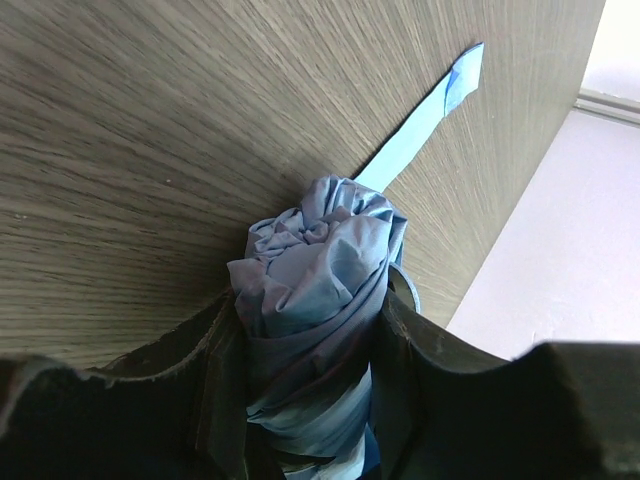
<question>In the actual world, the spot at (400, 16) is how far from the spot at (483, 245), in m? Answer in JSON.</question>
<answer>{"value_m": 0.493}</answer>
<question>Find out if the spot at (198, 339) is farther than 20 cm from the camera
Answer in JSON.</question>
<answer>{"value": false}</answer>
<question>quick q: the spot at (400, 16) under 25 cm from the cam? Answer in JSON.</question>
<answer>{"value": true}</answer>
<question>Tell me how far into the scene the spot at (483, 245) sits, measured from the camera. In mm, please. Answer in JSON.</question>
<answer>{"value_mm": 589}</answer>
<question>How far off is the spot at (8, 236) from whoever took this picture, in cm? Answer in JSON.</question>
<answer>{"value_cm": 8.0}</answer>
